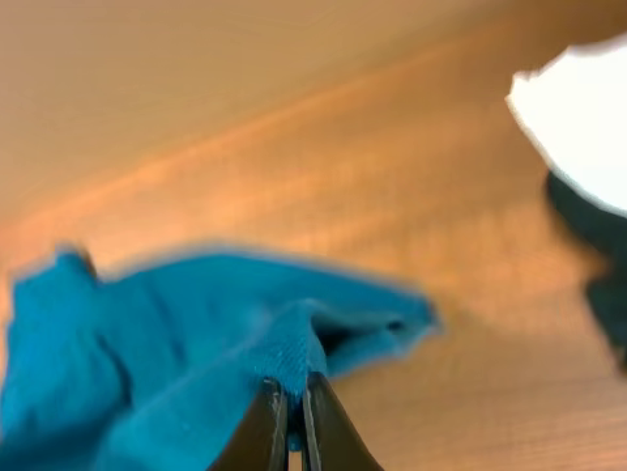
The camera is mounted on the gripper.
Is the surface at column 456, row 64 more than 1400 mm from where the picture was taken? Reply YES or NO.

NO

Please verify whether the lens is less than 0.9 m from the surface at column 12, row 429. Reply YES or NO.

YES

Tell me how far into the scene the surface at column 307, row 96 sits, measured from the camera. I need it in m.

0.641 m

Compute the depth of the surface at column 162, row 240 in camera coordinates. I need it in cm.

62.4 cm

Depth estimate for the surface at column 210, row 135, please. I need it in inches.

26.7 in

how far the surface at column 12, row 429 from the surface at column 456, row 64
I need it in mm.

782 mm

